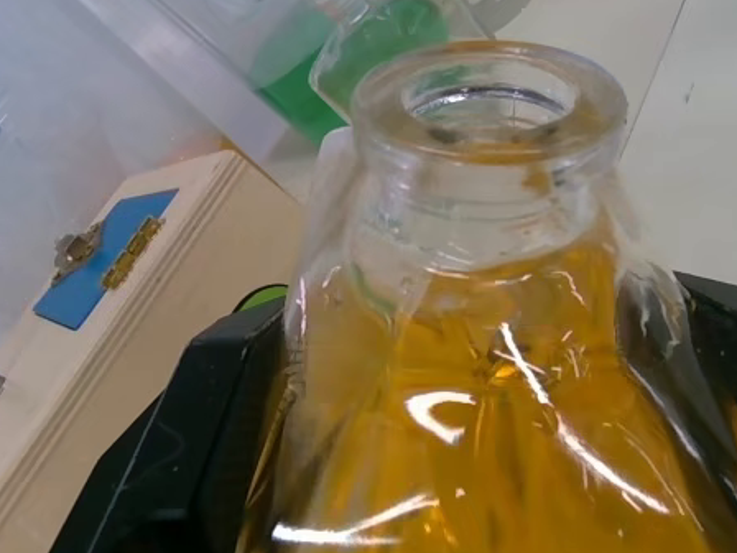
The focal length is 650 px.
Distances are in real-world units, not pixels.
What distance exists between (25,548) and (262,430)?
158 millimetres

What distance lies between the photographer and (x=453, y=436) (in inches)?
3.04

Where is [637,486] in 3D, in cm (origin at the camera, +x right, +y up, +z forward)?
(2.9, -2.3, 6.9)

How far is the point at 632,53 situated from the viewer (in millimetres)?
320

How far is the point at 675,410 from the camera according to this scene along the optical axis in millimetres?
73

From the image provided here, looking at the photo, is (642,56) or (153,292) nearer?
(153,292)

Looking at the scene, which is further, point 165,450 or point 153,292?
point 153,292

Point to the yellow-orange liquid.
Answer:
(548, 492)

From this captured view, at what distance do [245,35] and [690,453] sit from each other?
0.39m

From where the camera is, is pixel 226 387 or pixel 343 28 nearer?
pixel 226 387

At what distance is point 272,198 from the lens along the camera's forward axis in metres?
0.23

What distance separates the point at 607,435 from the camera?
0.240 ft

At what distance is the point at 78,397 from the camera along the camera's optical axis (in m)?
0.20

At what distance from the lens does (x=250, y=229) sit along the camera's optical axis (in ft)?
0.75

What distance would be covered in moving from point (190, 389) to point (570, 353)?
0.05 metres

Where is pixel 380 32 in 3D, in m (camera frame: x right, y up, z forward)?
(0.006, 0.129, 0.336)

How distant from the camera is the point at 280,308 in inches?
3.68

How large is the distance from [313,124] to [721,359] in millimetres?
404
